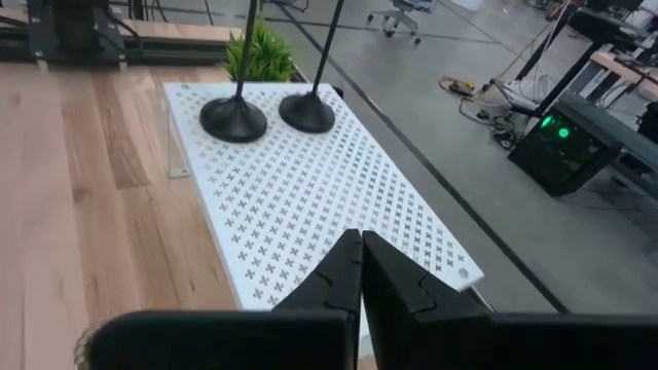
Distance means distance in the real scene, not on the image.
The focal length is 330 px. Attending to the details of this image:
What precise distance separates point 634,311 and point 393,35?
3.15 meters

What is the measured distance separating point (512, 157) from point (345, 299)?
2.89 m

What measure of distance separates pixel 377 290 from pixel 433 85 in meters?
3.23

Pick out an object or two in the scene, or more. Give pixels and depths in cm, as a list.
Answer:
- green plant (261,57): 48.7 cm

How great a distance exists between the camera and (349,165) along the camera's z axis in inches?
14.28

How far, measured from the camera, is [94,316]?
1.014 feet

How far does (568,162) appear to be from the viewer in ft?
7.48

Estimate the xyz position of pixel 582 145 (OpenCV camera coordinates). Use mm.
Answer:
(1658, -282, 2203)

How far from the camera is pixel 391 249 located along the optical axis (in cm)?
8.8

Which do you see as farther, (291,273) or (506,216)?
(506,216)

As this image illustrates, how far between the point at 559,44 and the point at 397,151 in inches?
136.49

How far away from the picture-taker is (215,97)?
37.1 cm

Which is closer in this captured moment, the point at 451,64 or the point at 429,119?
the point at 429,119

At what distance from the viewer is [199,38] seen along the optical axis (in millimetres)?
686

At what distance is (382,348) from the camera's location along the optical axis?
0.257ft

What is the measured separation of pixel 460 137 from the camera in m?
2.54

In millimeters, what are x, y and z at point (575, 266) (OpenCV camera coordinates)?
(1411, 456, 1928)

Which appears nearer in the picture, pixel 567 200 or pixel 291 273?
pixel 291 273
